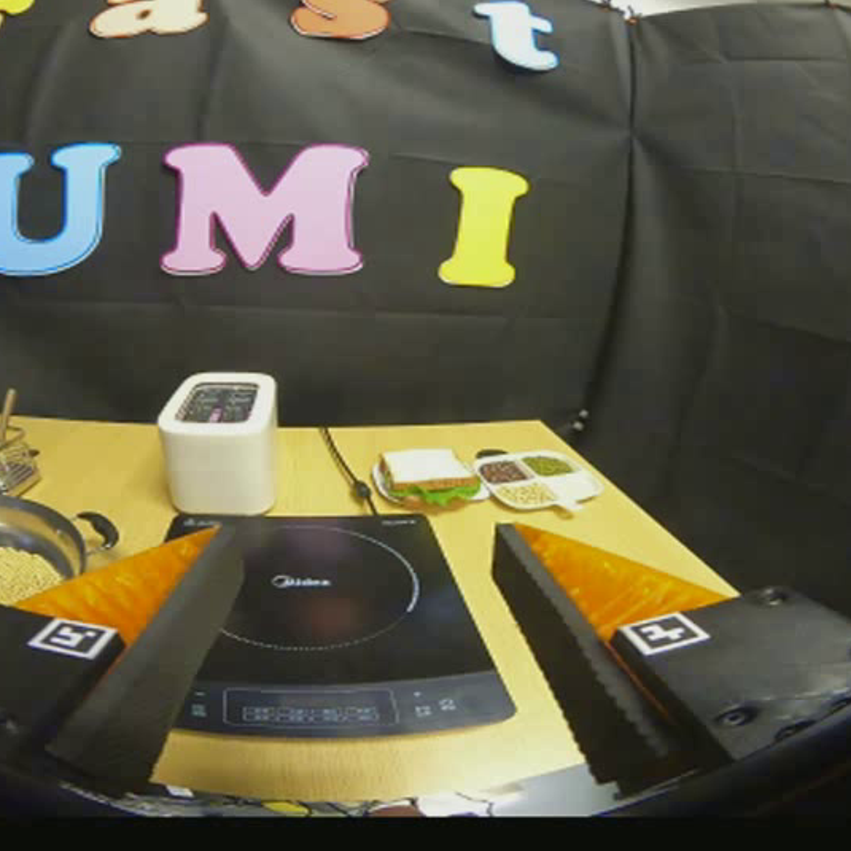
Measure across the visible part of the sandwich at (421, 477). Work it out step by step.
Real span ~ 11.9 cm
Opposite edges: (380, 477), (476, 477)
Span in the image = 476 - 380 = 96 px
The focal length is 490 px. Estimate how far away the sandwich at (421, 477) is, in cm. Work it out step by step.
Depth = focal length * real span / span in the image = 490 * 11.9 / 96 = 60.7 cm
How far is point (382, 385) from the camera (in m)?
0.937
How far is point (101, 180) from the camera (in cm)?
73.2
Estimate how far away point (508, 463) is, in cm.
69.1
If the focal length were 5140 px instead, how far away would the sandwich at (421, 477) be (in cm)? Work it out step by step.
Depth = focal length * real span / span in the image = 5140 * 11.9 / 96 = 637.1 cm
